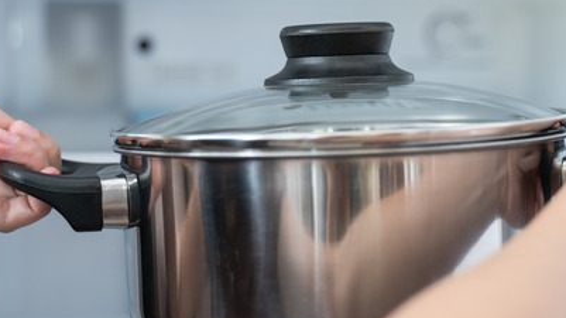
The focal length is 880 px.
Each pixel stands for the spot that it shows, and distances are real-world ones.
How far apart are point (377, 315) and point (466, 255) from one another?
6 centimetres

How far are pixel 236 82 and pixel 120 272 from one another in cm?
34

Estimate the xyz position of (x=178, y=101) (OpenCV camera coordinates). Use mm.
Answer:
(-153, -85, 1314)

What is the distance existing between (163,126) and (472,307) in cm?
25

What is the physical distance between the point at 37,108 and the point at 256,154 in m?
0.90

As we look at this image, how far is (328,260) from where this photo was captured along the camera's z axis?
1.48ft

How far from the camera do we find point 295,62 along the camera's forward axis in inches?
21.8

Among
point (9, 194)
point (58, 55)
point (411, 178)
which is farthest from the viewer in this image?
point (58, 55)

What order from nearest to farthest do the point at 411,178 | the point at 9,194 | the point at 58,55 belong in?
the point at 411,178
the point at 9,194
the point at 58,55

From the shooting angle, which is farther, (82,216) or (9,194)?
(9,194)

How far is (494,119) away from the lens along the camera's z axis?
47 cm

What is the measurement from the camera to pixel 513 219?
0.48 metres

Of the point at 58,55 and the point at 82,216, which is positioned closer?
the point at 82,216

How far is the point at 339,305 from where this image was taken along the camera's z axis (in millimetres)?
451

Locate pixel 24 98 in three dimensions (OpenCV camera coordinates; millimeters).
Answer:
(-368, -86, 1282)

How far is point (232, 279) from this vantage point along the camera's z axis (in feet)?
1.54

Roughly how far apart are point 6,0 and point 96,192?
2.69ft

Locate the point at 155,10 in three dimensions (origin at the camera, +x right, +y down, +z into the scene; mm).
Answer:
(-184, -216, 1305)

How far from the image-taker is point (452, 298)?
33 centimetres

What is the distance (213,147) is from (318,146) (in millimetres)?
58

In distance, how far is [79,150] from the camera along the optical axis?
1.22m

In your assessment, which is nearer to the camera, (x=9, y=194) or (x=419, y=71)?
(x=9, y=194)

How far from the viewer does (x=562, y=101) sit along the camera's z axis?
129cm
